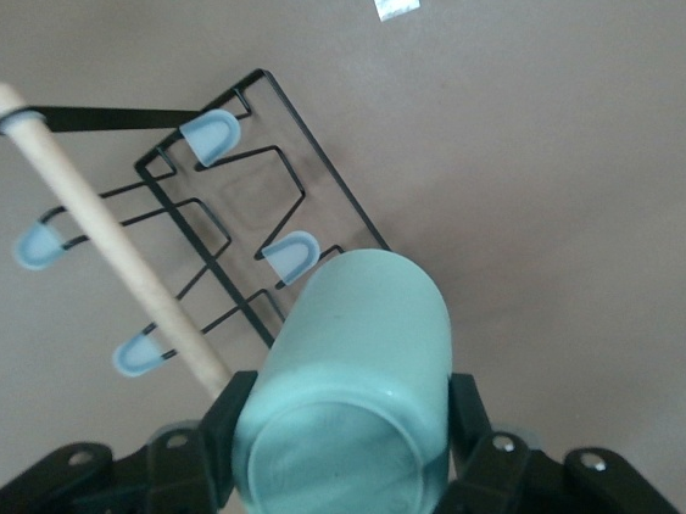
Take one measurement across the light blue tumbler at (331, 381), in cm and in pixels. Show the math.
Real size: about 5.4 cm
Edge pixels: (257, 381), (447, 381)
Apparent size = 447 - 257 = 190 px
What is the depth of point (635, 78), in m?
0.33
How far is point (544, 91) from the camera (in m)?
0.34
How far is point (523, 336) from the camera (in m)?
0.38
